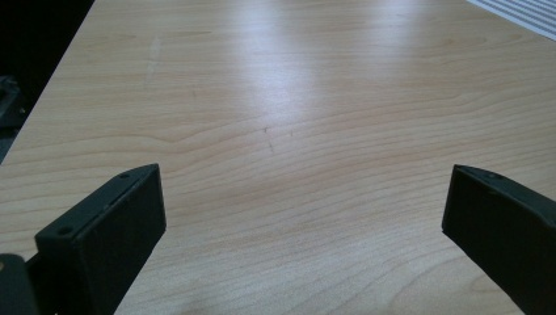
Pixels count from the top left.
Q: I wonder if pixel (298, 80) is further away from the camera than pixel (443, 158). Yes or no?
A: Yes
Q: What's the camera depth reading for pixel (325, 103)? Round it. Tell me briefly.
A: Depth: 21 centimeters.
Q: Depth of pixel (378, 148) from the viewer? Round it. Tell me briefly.
A: 18 centimeters, roughly.
